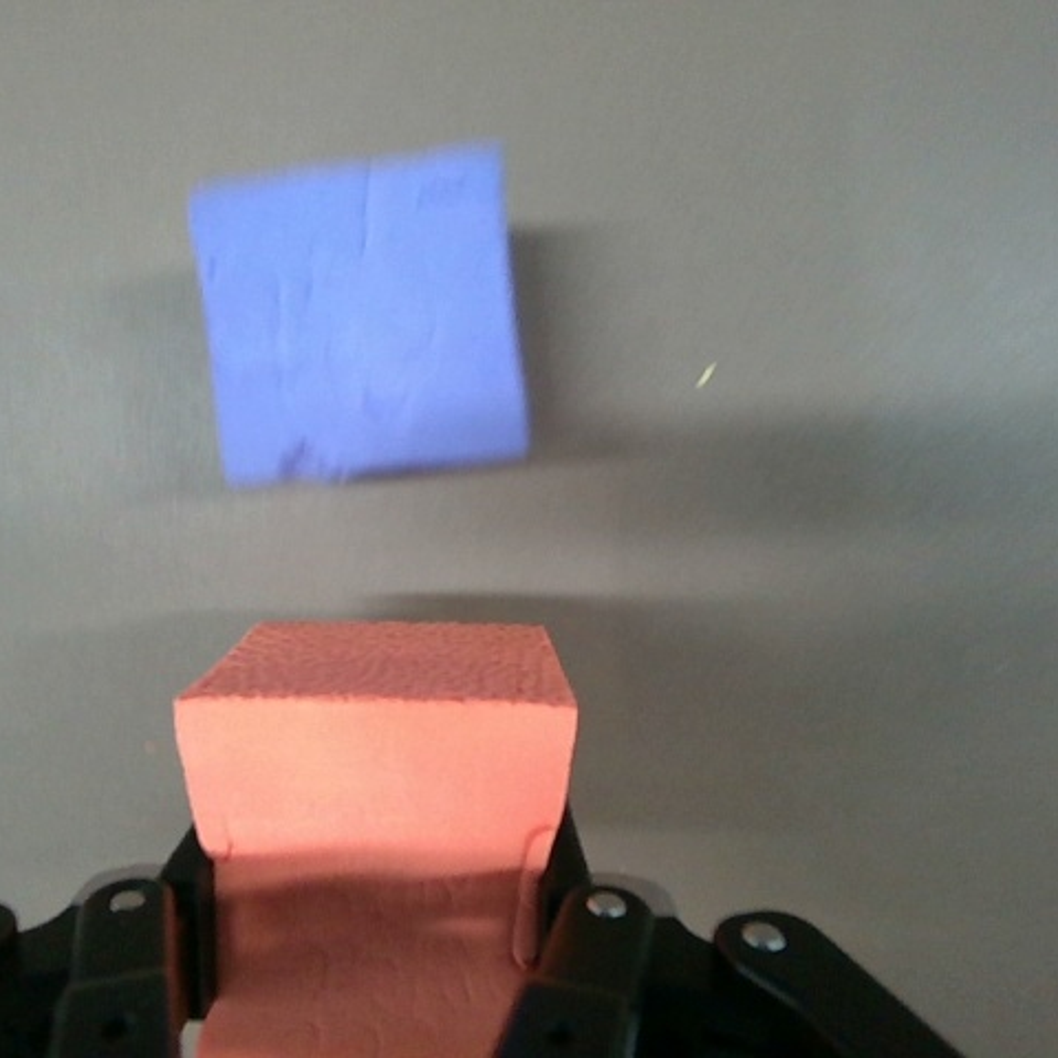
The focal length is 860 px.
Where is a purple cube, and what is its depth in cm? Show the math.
Location: (360, 311)
Edges: (341, 163), (379, 471)
Span in pixels = √((379 - 341)² + (471 - 163)²) = 310 px
Actual span ≈ 6.0 cm
Distance = focal length · actual span / span in pixels = 860 · 6.0 / 310 = 16.6 cm
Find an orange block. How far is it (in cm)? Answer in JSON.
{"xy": [378, 763], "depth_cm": 11.9}
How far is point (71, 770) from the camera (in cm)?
24.4
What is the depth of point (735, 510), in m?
0.22
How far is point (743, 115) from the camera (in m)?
0.21
